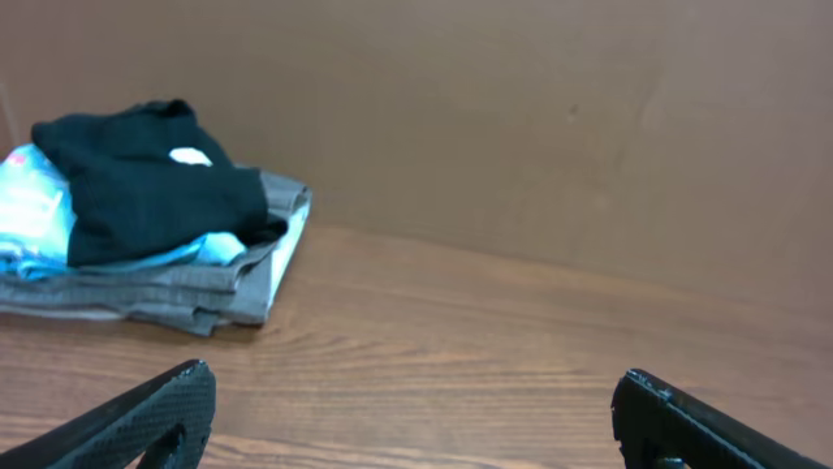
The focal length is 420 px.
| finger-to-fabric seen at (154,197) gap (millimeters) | 326 |
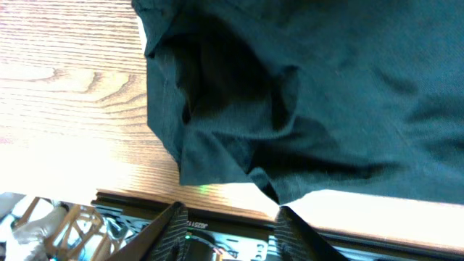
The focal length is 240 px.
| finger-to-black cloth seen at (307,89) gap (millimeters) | 99 |
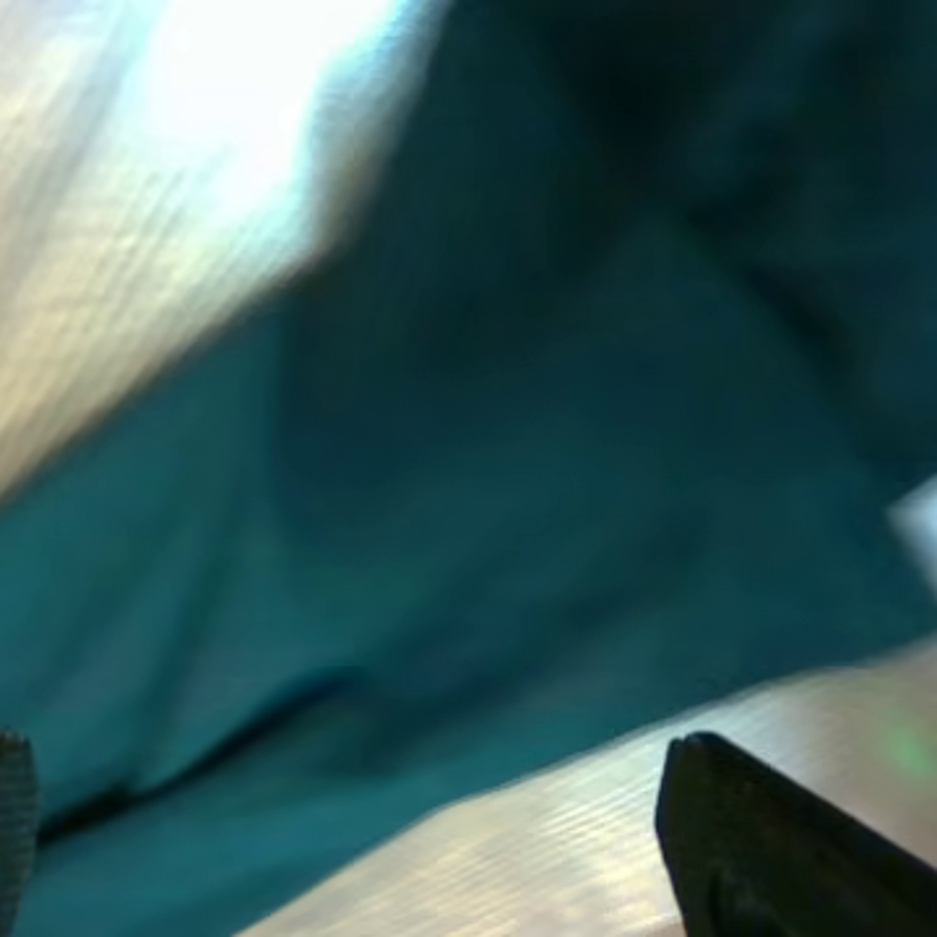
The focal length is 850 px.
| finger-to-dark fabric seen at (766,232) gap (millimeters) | 120 |
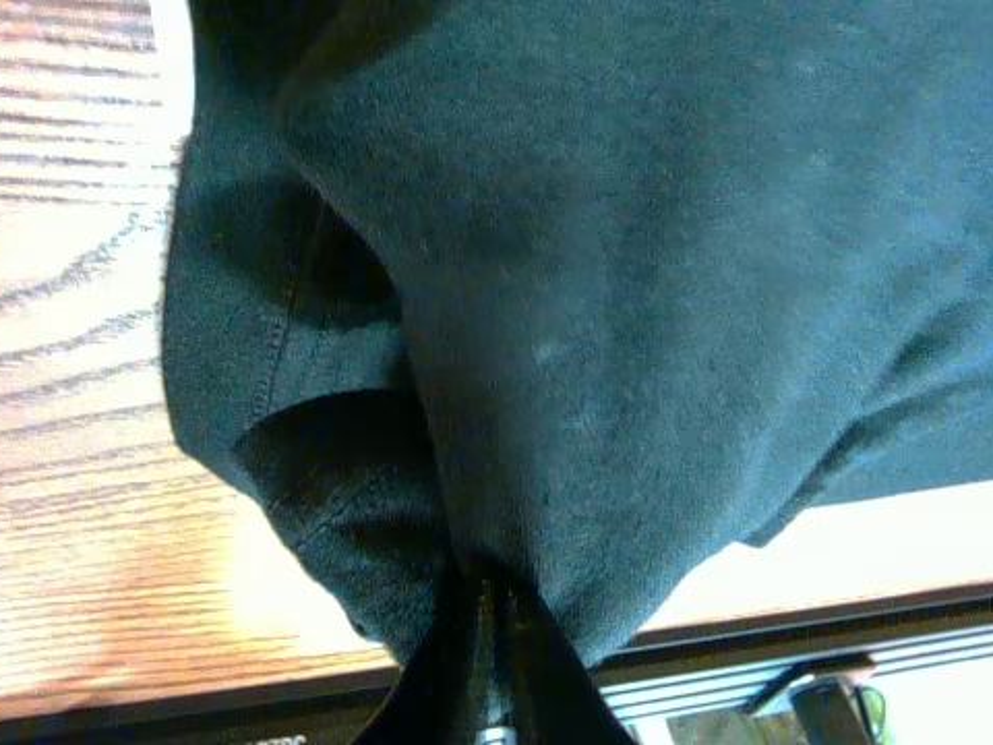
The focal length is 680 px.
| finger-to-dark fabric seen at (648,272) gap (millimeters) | 64 |
